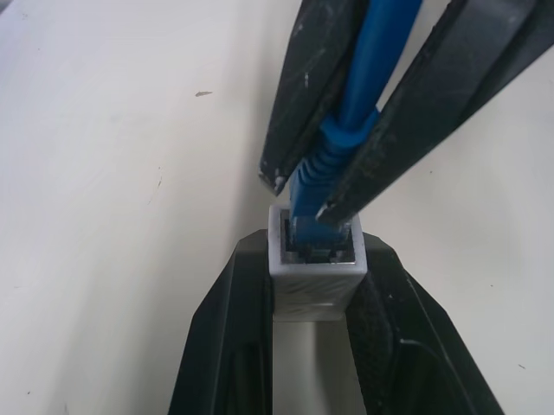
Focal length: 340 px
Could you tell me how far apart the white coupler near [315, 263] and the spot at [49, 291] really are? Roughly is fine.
0.09 m
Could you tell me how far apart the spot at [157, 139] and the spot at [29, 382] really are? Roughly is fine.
0.09 m
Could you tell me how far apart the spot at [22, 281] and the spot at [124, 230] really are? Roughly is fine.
0.03 m
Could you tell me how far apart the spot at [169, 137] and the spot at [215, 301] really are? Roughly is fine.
0.09 m
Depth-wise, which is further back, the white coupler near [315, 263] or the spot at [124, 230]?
the spot at [124, 230]
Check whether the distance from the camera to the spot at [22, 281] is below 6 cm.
no
